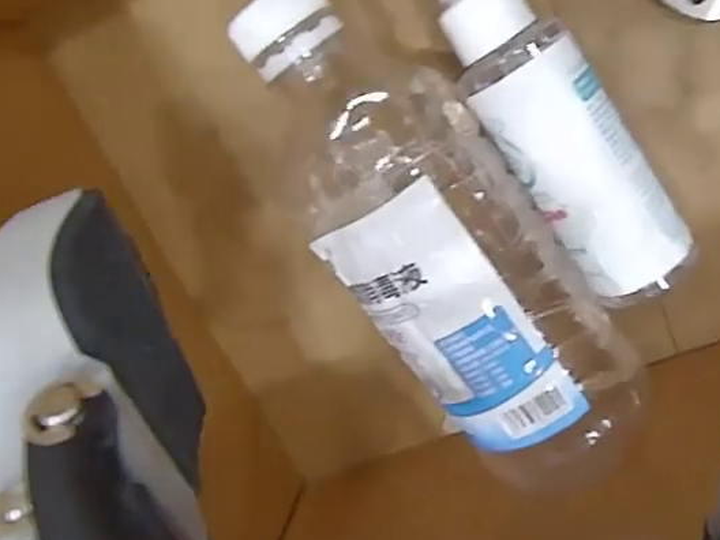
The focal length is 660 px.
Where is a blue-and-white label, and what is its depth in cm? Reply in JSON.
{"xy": [407, 259], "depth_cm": 18.7}
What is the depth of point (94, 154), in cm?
24.5
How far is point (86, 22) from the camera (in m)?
0.234
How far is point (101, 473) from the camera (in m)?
0.076
